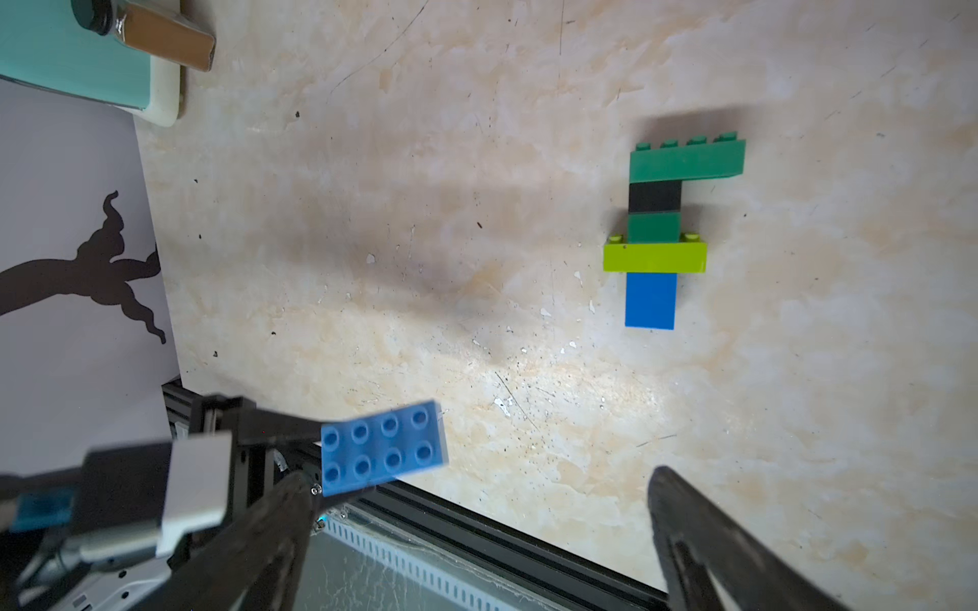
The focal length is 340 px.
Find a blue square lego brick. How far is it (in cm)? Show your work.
Position in the image: (382, 446)
Edges: (322, 461), (443, 434)
Size in pixels = sqrt((443 - 322)^2 + (461 - 434)^2) = 124 px
True size: about 6.7 cm
Distance = focal length * true size / size in pixels = 340 * 6.7 / 124 = 18.4 cm
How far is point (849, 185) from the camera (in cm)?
21.4
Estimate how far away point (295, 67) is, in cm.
36.9
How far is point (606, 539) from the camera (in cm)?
33.1
